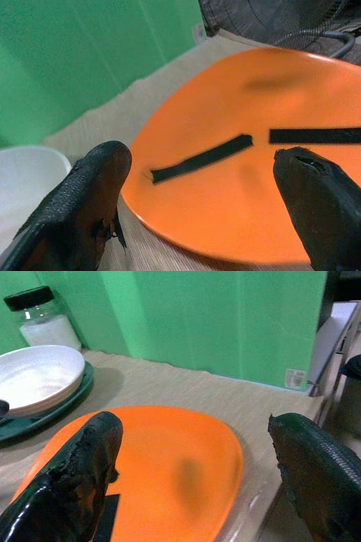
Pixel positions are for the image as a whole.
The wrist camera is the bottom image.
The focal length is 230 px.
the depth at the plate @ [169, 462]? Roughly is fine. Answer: 23 centimeters
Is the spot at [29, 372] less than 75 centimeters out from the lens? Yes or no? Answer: yes
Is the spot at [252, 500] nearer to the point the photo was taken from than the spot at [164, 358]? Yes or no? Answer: yes
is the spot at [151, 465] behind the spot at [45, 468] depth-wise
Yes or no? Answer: yes
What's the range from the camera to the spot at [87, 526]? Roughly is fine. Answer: 7 centimeters
